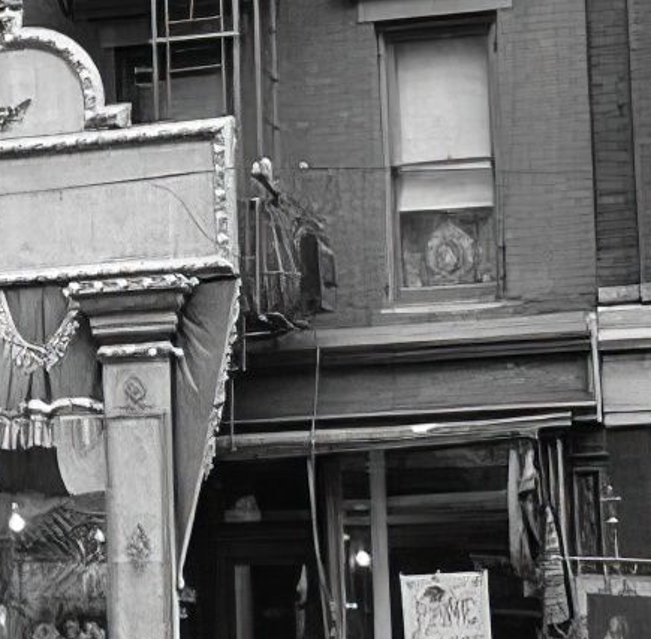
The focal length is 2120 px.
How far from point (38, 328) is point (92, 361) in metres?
0.51

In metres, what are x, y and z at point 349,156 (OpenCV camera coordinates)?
(0.19, -1.34, 17.58)

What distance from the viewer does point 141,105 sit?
18.3m

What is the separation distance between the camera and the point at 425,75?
17794 millimetres

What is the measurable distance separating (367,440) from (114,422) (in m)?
2.01

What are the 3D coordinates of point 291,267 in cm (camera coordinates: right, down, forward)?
(-26, -40, 1614)

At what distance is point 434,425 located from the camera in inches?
645

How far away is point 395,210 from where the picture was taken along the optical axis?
57.8ft

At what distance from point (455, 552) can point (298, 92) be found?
4.03 meters

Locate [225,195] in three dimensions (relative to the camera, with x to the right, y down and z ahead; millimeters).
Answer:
(-741, -917, 15677)

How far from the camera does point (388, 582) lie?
17.0 meters

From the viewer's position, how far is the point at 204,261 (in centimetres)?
1563

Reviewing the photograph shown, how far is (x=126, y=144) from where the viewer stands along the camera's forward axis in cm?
1593

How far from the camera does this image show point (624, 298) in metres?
16.8

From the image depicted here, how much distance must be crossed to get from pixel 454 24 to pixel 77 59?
3281 mm

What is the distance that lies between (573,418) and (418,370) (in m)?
1.32

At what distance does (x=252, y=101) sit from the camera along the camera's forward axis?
17606 mm

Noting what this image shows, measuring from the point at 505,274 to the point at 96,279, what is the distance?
11.2 feet
